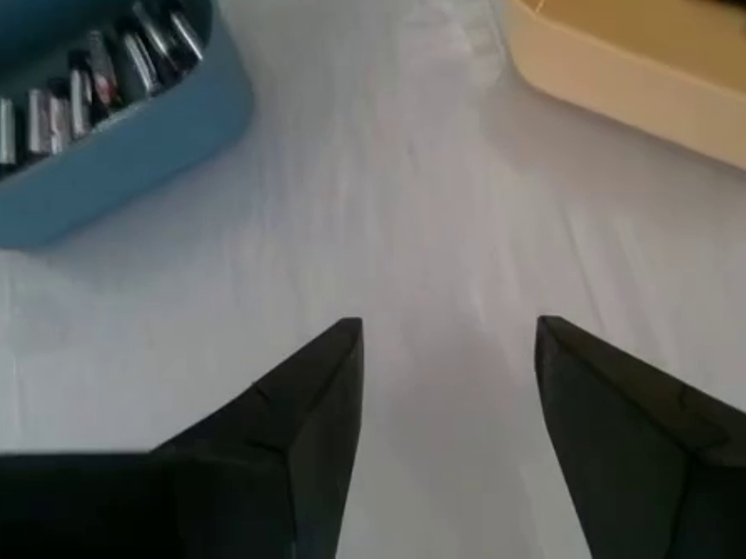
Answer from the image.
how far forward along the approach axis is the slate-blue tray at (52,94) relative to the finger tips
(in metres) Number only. 0.164
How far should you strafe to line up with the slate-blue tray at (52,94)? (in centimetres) left by 17.3
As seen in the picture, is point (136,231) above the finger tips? yes
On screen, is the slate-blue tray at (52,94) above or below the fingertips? above
